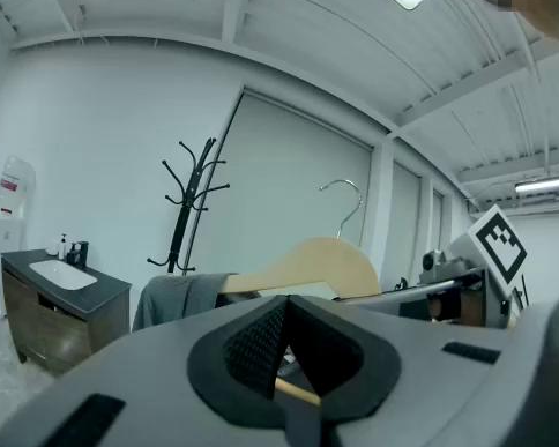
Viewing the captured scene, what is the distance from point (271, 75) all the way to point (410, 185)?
7.440ft

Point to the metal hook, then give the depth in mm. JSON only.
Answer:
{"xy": [347, 218], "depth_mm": 1655}

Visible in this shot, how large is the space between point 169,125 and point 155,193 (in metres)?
0.533

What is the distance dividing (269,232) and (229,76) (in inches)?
56.60

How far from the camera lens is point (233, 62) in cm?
123.2

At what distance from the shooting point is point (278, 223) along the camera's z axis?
58.81 inches

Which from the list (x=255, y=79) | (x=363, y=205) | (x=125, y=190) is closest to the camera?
(x=125, y=190)

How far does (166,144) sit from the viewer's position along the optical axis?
42.75 inches

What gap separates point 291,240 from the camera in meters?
1.523

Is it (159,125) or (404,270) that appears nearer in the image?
(159,125)

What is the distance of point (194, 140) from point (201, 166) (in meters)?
0.451

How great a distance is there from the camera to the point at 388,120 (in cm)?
151.7

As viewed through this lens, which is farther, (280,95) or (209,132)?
(280,95)

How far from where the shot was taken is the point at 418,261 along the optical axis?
6.471 ft

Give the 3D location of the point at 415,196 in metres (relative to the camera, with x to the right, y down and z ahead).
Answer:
(1.973, -0.373, 2.122)

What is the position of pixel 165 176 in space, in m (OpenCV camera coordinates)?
(-0.804, -0.327, 1.086)

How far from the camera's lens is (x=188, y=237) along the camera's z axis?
49.12 inches

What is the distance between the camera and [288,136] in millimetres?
1550
